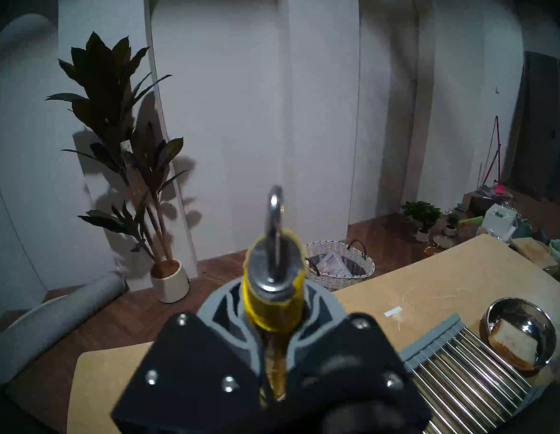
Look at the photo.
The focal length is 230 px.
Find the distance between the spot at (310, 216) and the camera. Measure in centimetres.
Estimated at 182.9 cm.
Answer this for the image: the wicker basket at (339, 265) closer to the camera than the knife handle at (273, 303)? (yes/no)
no
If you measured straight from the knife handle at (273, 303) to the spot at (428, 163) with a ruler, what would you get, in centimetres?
It's about 243.2 cm.
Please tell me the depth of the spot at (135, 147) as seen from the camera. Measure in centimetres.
Depth: 110.2 cm.
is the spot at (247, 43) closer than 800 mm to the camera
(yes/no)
no
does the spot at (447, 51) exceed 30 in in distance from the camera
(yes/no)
yes
